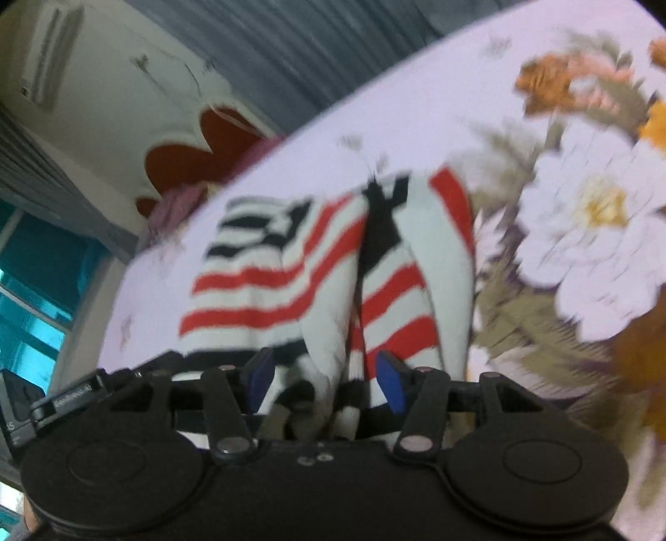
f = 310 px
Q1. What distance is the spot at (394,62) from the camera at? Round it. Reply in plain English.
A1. Along the camera's viewing axis, the spot at (394,62) is 113 centimeters out.

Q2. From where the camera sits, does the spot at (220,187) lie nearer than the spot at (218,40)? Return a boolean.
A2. false

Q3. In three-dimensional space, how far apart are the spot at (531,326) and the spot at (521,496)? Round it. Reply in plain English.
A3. The distance from the spot at (531,326) to the spot at (521,496) is 12 centimeters.

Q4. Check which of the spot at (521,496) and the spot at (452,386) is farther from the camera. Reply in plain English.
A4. Of the spot at (521,496) and the spot at (452,386), the camera is farther from the spot at (452,386).

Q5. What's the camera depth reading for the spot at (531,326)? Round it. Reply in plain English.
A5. In camera coordinates, the spot at (531,326) has a depth of 13 centimeters.

